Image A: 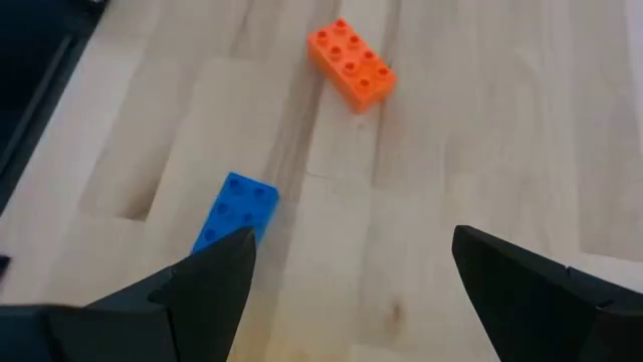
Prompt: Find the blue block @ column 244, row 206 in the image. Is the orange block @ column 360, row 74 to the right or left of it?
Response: right

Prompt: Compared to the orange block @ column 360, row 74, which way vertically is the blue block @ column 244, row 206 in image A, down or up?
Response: down

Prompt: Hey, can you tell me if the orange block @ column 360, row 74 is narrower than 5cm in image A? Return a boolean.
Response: true

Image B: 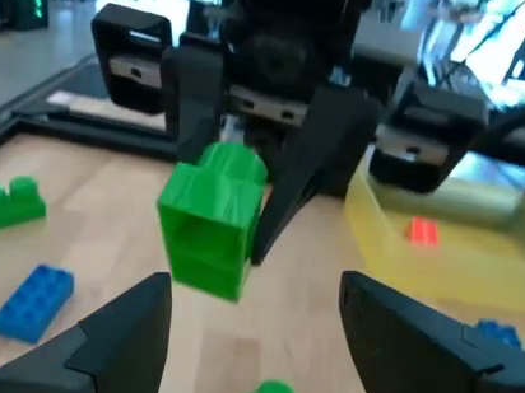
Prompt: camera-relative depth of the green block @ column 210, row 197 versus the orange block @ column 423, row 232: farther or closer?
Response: closer

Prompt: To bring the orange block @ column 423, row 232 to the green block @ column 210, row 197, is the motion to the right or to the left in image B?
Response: left

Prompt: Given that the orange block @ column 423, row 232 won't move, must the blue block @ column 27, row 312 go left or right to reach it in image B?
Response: right

